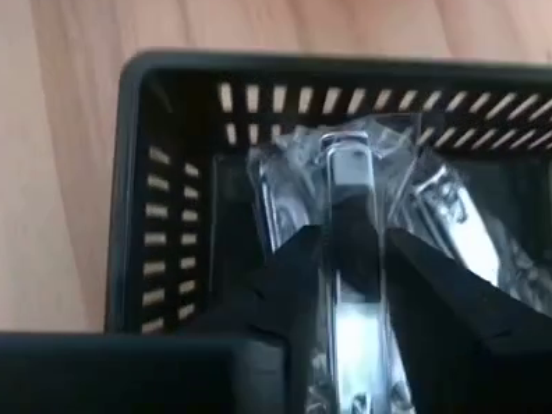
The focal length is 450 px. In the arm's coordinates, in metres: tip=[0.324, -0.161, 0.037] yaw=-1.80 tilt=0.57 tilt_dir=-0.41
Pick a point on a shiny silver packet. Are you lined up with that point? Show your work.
Shiny silver packet: at (349, 213)
Going straight down, the gripper lands at: (361, 243)
Error right in the image ≈ -0.003 m
Error up in the image ≈ 0.008 m
Image right, in the arm's axes = (cos(yaw), sin(yaw)) = (cos(-1.80), sin(-1.80)) = (-0.227, -0.974)
Image up, in the arm's axes = (-sin(yaw), cos(yaw)) = (0.974, -0.227)
Move = error right × image right + error up × image up = -0.003 × (-0.227, -0.974) + 0.008 × (0.974, -0.227) = (0.008, 0.001) m
Goal = tip + move = (0.324, -0.161) + (0.008, 0.001) = (0.332, -0.160) m
Length of the move = √(0.008² + 0.001²) = 0.008 m
Lined up (within 0.02 m)? 0.008 < 0.02, so yes
